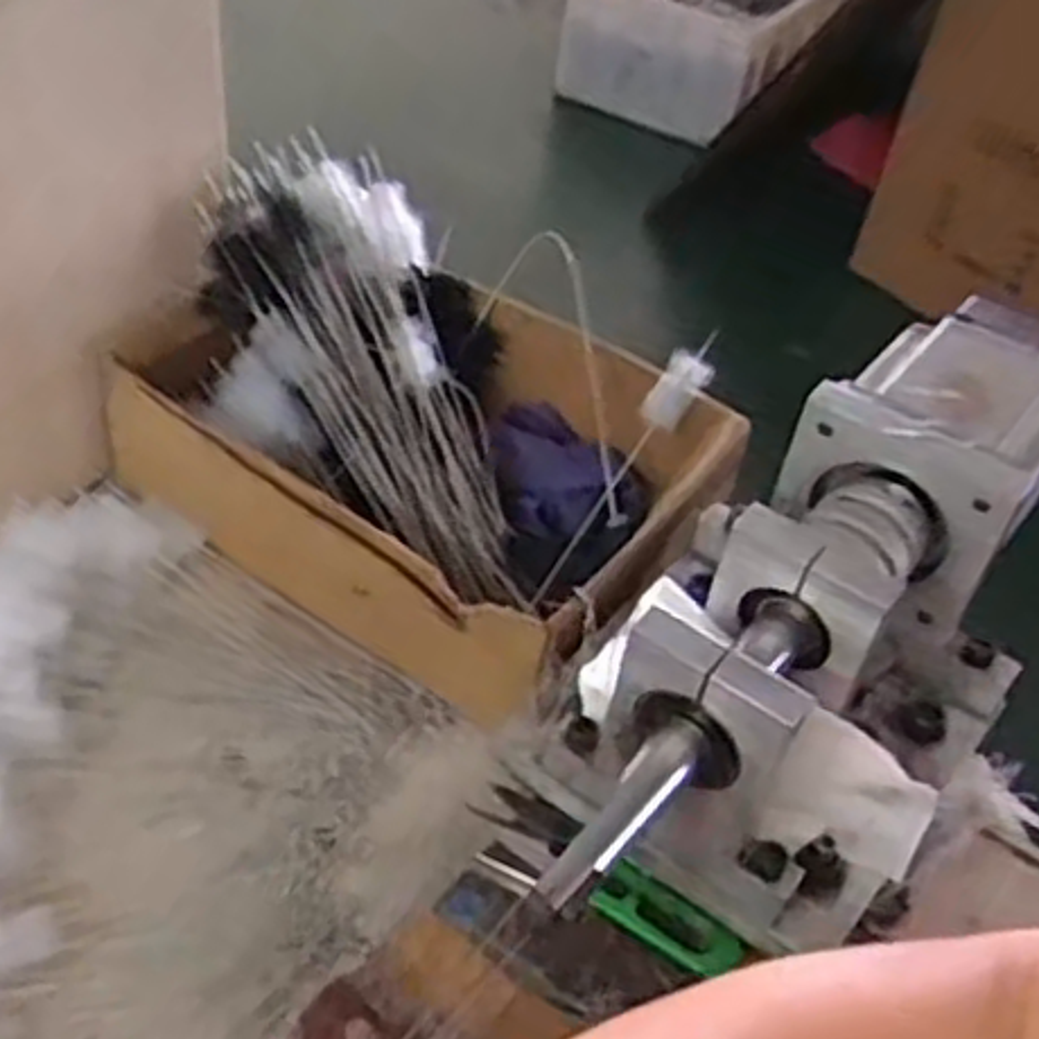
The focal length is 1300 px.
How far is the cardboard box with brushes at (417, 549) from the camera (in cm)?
65.6
